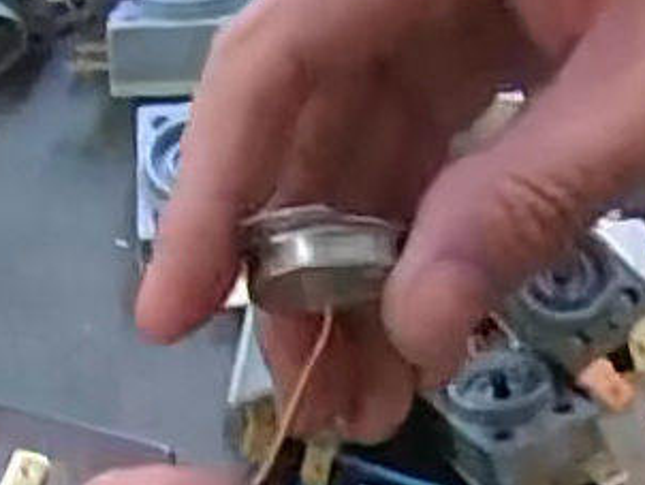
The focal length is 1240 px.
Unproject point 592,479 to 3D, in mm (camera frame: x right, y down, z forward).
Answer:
(58, 51, 272)

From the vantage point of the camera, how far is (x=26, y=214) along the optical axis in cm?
29.5

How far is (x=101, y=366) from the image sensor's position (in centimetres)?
27.3

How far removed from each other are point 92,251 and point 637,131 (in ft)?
0.476

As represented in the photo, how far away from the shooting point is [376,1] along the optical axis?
18.0 cm

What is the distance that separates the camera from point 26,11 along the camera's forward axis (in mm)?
302

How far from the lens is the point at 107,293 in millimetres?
282

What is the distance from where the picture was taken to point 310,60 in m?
0.179

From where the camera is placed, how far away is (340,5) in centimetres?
17.8

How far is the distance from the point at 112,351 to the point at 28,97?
0.077 meters

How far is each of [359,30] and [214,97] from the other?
0.074 ft

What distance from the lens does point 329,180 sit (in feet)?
0.685

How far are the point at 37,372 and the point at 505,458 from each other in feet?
0.342

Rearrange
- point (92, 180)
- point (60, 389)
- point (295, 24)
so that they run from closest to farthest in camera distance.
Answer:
point (295, 24) → point (60, 389) → point (92, 180)

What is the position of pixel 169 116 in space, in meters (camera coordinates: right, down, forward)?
(-0.035, -0.029, 0.286)

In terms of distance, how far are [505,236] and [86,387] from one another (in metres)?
0.123

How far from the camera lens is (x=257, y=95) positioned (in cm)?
17.7

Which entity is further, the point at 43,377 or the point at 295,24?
the point at 43,377

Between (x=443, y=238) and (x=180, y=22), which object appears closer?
(x=443, y=238)

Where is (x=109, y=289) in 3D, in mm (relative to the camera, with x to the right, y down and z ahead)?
(-49, 11, 283)

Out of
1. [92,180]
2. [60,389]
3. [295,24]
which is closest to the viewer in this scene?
[295,24]

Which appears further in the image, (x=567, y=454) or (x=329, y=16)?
(x=567, y=454)

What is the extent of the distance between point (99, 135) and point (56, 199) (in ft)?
0.067
